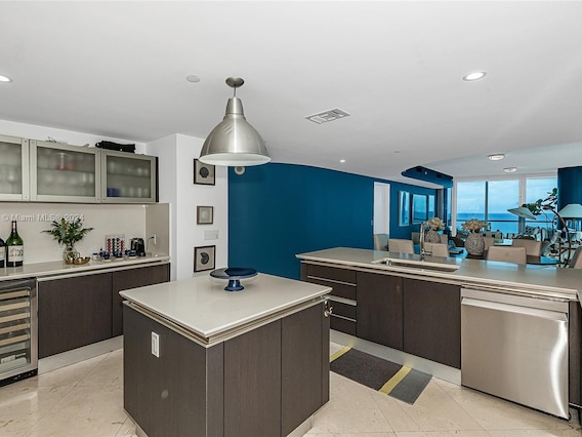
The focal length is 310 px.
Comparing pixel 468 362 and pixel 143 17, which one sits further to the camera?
pixel 468 362

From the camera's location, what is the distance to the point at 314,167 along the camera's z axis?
5885mm

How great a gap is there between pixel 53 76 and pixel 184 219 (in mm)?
1813

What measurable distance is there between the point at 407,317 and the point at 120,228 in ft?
10.8

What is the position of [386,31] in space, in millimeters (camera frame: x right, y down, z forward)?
(458, -898, 1508)

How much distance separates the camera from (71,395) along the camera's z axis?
2386 millimetres

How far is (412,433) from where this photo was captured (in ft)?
6.78

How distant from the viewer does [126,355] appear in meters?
1.92

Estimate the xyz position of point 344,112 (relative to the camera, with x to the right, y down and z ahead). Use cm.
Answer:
(46, -92, 271)

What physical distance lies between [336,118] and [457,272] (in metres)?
1.70

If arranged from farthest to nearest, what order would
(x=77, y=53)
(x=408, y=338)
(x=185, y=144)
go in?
(x=185, y=144), (x=408, y=338), (x=77, y=53)

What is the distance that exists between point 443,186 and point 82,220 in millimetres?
10238

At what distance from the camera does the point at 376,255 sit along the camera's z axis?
349 centimetres

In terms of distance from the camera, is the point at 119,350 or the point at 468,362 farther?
the point at 119,350

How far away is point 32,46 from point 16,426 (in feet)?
7.82

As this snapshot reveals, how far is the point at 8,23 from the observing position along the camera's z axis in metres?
1.40

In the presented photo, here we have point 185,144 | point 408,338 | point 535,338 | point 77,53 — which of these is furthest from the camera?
point 185,144

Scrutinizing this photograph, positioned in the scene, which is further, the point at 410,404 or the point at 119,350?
the point at 119,350

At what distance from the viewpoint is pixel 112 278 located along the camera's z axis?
307 cm

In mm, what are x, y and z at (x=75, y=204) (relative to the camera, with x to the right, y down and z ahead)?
(-2359, -151, 3314)

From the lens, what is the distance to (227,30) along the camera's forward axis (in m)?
1.48

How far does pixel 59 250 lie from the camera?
10.5 feet

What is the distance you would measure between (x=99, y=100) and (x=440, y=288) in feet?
10.2
